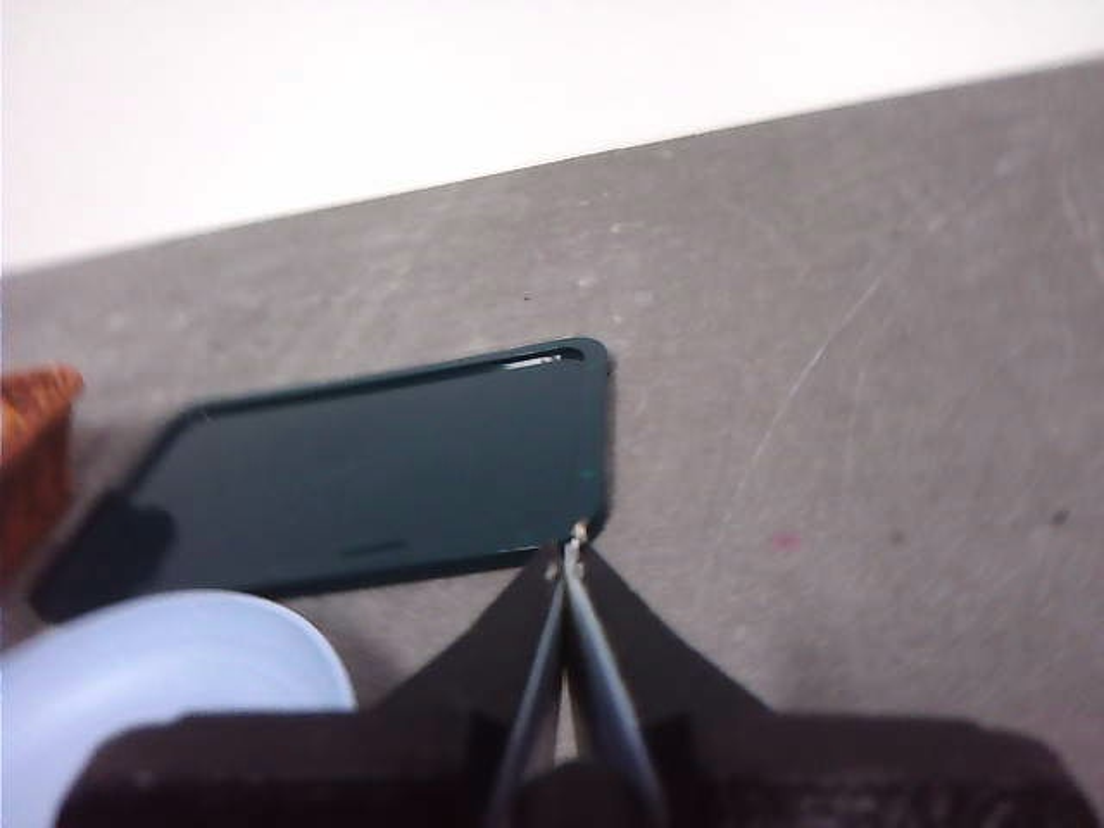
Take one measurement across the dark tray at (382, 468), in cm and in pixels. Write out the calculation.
Real size ≈ 27.3 cm
Edges: (69, 536), (611, 440)
Size in the image = √((611 - 69)² + (536 - 440)²) = 550 px
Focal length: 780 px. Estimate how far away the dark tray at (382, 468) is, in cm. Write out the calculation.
Distance = focal length · real size / size in the image = 780 · 27.3 / 550 = 38.7 cm
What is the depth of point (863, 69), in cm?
67.7
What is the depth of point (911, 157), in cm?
55.2
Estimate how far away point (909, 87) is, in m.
0.681
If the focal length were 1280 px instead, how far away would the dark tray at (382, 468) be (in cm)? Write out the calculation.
Distance = focal length · real size / size in the image = 1280 · 27.3 / 550 = 63.5 cm
